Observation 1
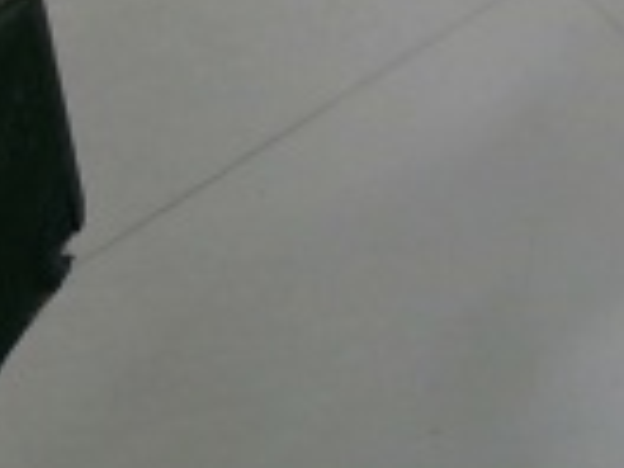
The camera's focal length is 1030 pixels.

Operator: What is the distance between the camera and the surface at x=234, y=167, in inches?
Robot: 7.4 in
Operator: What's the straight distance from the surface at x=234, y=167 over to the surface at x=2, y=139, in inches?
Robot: 4.2 in
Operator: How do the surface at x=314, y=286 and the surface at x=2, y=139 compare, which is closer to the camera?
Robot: the surface at x=2, y=139
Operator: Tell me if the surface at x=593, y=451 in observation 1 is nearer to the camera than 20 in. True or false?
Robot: true
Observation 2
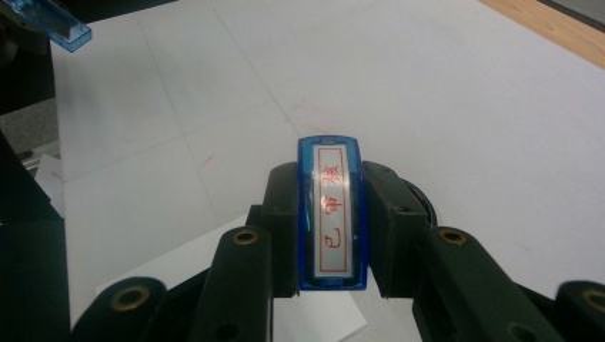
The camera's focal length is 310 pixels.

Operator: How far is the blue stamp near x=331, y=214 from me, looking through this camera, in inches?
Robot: 3.5 in
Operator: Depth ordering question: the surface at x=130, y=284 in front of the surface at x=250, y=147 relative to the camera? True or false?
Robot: true
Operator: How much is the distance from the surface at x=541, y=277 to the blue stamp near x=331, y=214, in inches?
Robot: 7.4 in
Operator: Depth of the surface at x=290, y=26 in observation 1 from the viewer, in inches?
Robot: 7.8 in
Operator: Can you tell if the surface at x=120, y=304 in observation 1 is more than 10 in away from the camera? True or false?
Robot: false
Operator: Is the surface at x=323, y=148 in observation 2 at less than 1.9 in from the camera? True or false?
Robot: false
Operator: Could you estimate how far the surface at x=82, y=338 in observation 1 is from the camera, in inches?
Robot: 7.0 in
